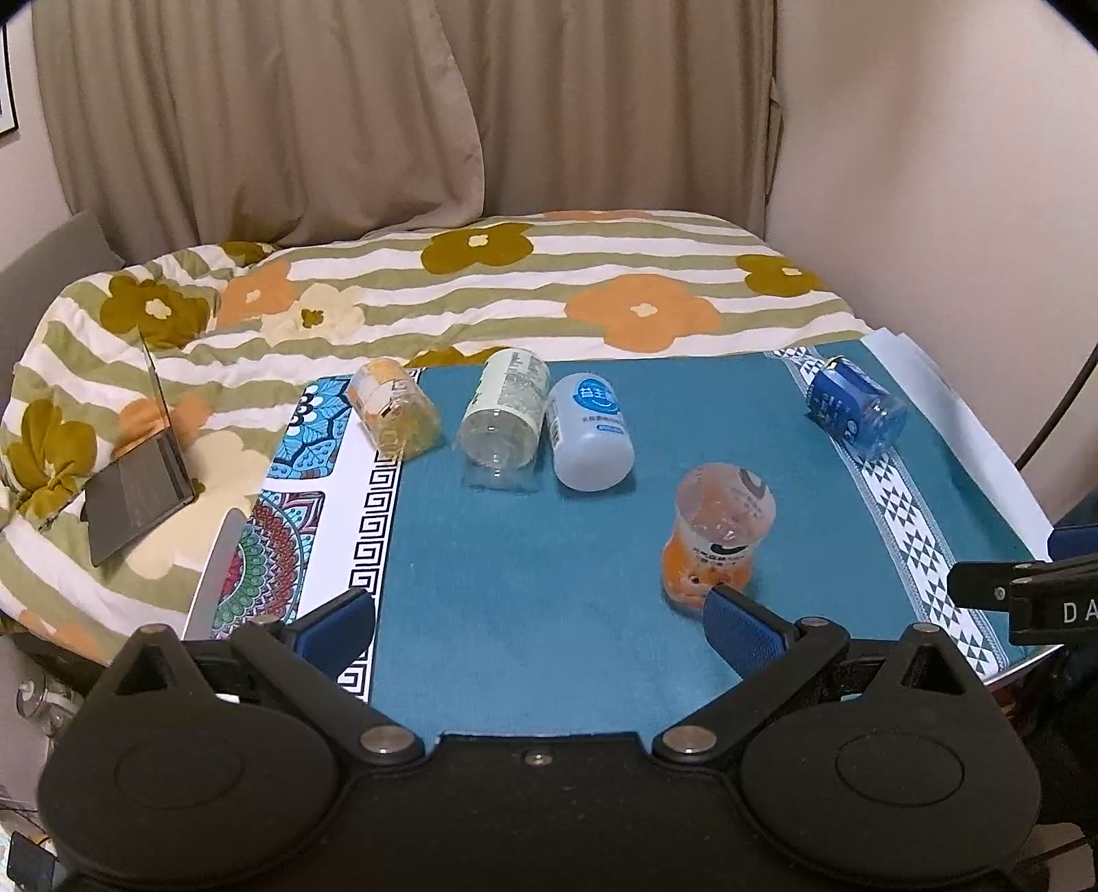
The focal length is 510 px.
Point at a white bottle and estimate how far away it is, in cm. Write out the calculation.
Pixel: (592, 447)
Opposite edges: (579, 373), (598, 490)
Size in the image = √((598 - 579)² + (490 - 373)²) = 119 px
Actual size ≈ 9.2 cm
Distance from the camera = focal length · actual size / size in the image = 510 · 9.2 / 119 = 39.4 cm
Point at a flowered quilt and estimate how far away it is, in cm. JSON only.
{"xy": [241, 323], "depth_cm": 101.6}
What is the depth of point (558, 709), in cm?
28.3
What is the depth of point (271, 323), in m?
0.996
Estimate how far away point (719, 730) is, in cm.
6.2
